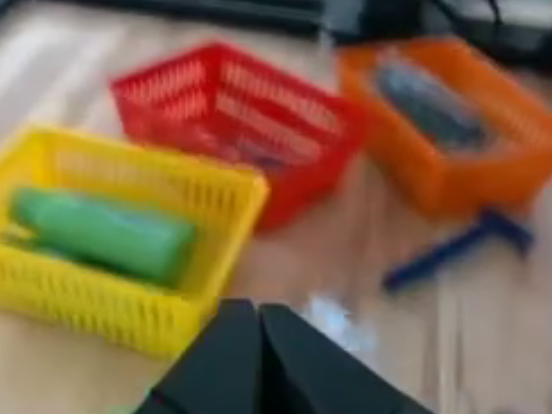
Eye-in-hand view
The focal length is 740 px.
Prompt: In terms of distance from the camera, does the surface at (159, 157) exceed the surface at (315, 71)?
[1] No
[2] Yes
Response: 1

Prompt: Checking: how far is the surface at (516, 367) from my camera right now?
[1] 8 inches
[2] 16 inches
Response: 2

Prompt: Quick one: depth of the surface at (387, 98)?
[1] 21 inches
[2] 35 inches
[3] 60 inches
[4] 12 inches
Response: 1

Prompt: Give me the depth of the surface at (12, 105).
[1] 22 inches
[2] 7 inches
[3] 13 inches
[4] 38 inches
Response: 1

Prompt: Compute the depth of the surface at (216, 10) in camera coordinates.
[1] 15 inches
[2] 28 inches
Response: 2

Prompt: Is the surface at (220, 96) less than 17 inches away from where the picture was taken?
[1] No
[2] Yes
Response: 1

